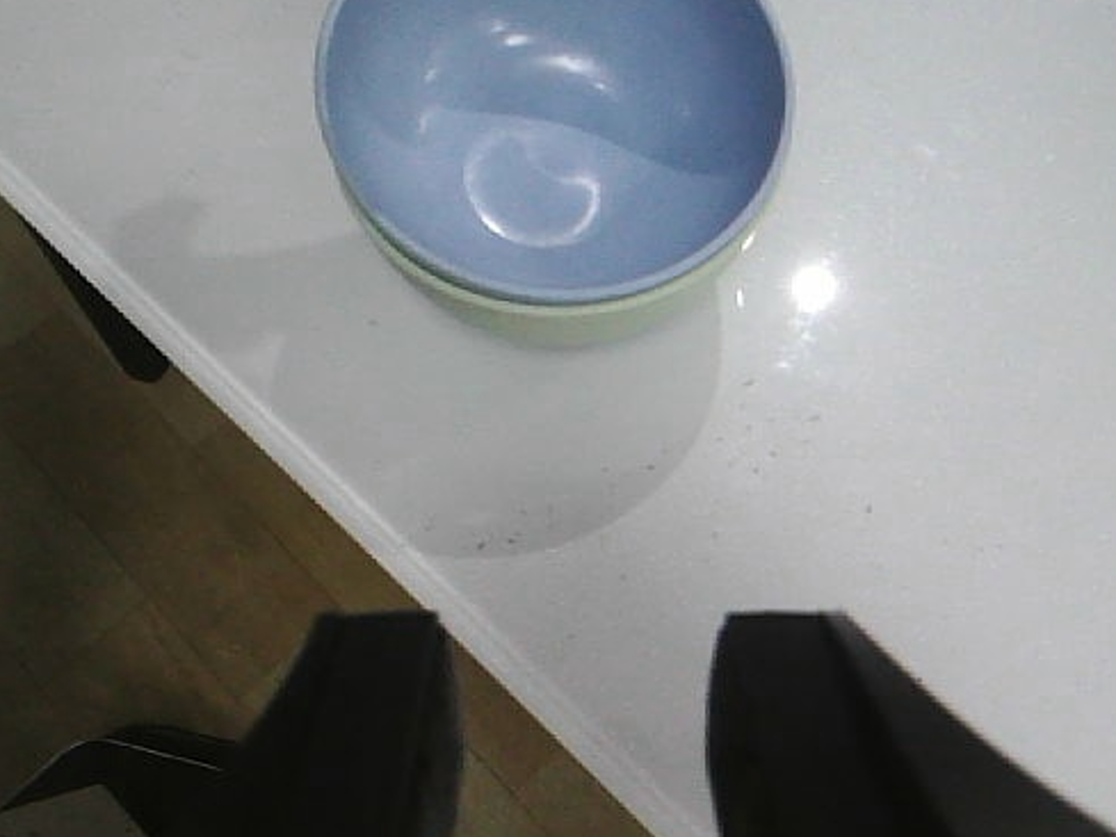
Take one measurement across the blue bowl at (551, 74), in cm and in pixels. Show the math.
Actual span ≈ 13.6 cm
Opposite edges: (318, 94), (788, 94)
Span in the image = 788 − 318 = 470 px
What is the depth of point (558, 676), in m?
0.32
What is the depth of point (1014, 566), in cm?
33.5
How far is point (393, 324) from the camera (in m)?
0.37
